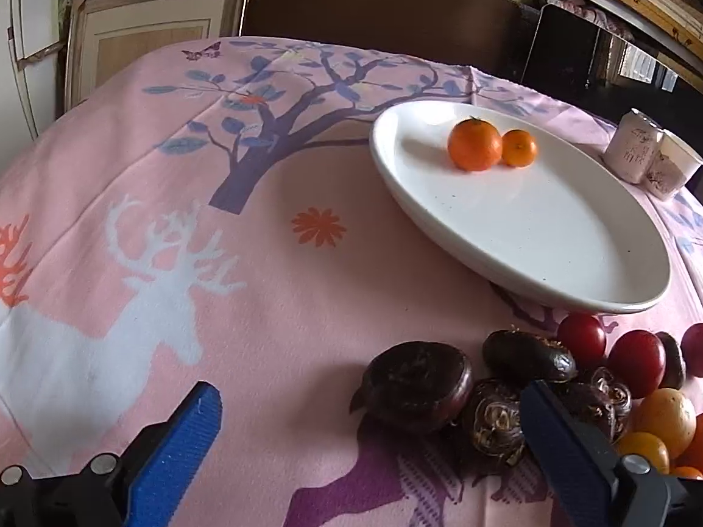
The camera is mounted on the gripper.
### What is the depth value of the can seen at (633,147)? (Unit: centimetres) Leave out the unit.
36.6

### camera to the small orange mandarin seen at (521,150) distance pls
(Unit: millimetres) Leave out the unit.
299

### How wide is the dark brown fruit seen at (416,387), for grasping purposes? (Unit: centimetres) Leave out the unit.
4.1

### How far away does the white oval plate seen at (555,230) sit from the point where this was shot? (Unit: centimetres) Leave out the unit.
26.3

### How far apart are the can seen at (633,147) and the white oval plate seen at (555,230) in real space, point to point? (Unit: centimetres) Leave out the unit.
25.3

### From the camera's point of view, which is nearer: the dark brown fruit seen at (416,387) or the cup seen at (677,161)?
dark brown fruit

